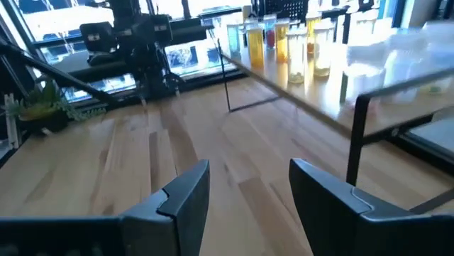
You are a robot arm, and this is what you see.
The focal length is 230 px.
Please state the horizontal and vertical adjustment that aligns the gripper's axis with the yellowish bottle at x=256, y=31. It's 2.7 centimeters right and 7.1 centimeters up in the gripper's frame.
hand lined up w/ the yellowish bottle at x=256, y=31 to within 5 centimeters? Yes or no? No.
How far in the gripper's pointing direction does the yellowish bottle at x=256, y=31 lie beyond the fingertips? Around 28.7 centimeters forward.
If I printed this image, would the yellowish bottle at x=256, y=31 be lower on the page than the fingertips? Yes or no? No.
